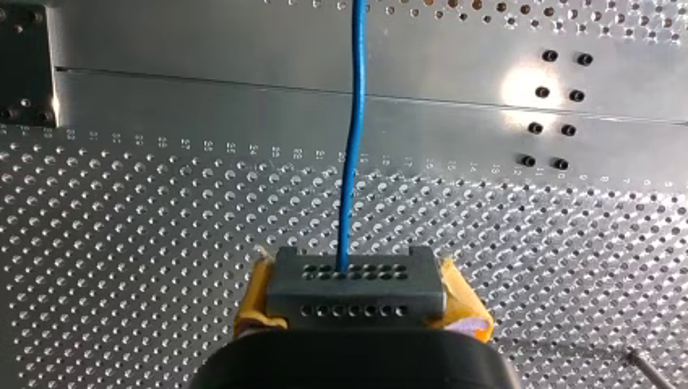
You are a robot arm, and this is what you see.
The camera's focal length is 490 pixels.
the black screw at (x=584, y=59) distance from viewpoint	411 millimetres
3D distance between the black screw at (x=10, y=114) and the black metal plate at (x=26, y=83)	31 millimetres
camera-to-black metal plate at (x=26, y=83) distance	415 millimetres
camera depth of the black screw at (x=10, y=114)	421 millimetres
